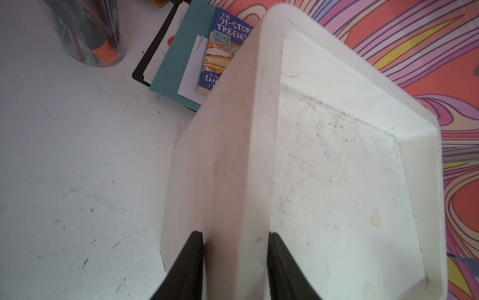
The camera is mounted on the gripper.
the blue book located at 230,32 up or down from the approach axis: up
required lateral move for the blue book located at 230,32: left
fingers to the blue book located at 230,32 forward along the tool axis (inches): 15
